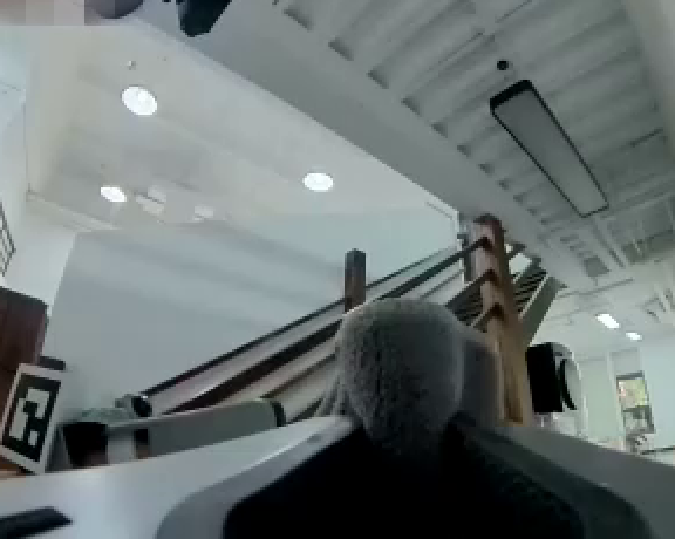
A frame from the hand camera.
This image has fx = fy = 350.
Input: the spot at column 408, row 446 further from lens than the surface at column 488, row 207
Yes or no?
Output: no
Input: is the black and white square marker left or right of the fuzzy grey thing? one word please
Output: left
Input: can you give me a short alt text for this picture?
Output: a tilted, low view up past a fuzzy grey object toward a wooden-railed staircase and a white ceiling with lights.
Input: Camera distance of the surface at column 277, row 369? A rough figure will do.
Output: Depth: 4 ft.
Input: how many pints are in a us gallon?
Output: 8 pints
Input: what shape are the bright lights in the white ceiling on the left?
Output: round, like discs
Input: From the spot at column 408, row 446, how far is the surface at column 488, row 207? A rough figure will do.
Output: Approximately 8 ft.
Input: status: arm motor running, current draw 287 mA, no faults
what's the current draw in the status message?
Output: the current draw is 287 mA.
